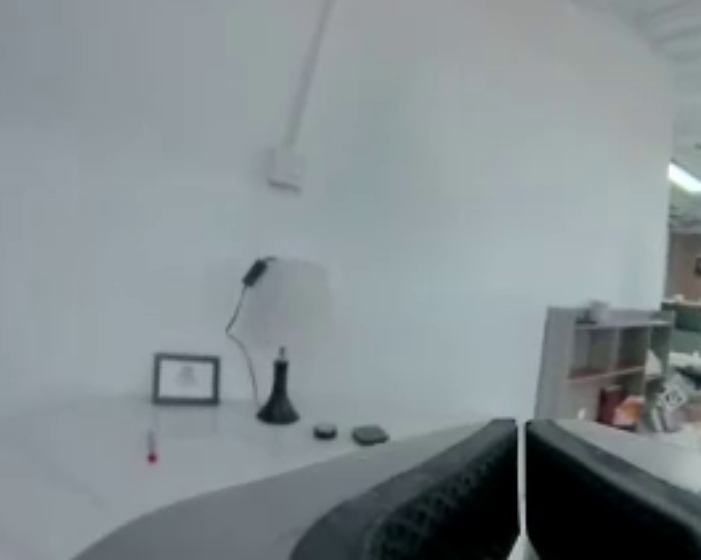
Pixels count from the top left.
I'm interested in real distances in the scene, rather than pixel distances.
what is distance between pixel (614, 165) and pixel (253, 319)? Roughly 5.2 feet in a straight line.
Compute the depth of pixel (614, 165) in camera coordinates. It's roughly 4.8 feet from the lens.
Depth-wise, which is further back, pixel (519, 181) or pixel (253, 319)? Looks like pixel (519, 181).
